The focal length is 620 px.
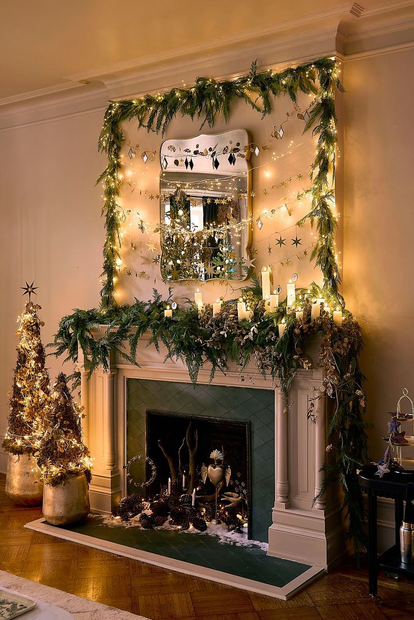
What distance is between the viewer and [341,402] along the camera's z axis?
11.2ft

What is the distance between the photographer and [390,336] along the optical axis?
11.4ft

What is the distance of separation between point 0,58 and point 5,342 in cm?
235

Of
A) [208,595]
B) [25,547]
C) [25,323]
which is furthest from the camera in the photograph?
[25,323]

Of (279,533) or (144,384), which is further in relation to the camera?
(144,384)

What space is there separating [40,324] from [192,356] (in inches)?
52.5

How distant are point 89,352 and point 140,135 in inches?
60.6

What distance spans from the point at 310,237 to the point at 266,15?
1239 mm

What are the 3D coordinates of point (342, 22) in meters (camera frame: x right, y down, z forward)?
(0.75, -1.59, 3.41)

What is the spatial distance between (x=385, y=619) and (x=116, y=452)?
6.82 feet

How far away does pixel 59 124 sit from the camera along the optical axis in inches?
191

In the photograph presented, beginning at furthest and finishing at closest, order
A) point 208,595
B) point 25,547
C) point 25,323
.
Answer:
point 25,323, point 25,547, point 208,595

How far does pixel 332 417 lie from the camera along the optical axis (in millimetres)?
3408

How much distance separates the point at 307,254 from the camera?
141 inches

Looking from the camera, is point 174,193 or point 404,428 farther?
point 174,193

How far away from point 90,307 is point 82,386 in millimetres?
676

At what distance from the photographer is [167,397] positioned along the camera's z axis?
407 centimetres

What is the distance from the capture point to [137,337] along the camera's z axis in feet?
12.6

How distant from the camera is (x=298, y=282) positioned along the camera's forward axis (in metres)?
3.61

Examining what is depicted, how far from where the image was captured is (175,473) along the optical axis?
13.8 feet

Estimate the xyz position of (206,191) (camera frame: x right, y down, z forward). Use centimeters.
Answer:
(0, -76, 393)

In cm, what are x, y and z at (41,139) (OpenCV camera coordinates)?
(-133, -138, 497)

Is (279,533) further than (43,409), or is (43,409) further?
(43,409)
